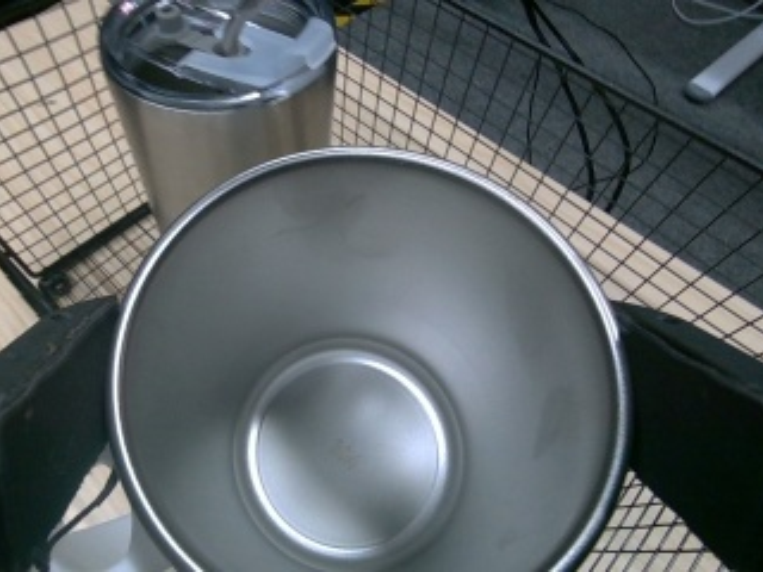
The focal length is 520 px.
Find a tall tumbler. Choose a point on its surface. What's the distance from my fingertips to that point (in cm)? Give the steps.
Where the fingertips would meet: at (350, 315), depth: about 11.2 cm
Tall tumbler: at (220, 65), depth: about 17.9 cm
Forward = object depth - fingertip depth = 17.9 - 11.2 = 6.7 cm
Right of the fingertips: about -4.0 cm
Down from the fingertips: about -8.3 cm
Straight-line distance = sqrt(forward^2 + right^2 + down^2) = sqrt(6.7^2 + (-4.0)^2 + (-8.3)^2) = 11.4 cm
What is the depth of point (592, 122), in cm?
128.7
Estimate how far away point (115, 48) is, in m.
0.175
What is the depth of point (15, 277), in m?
0.220
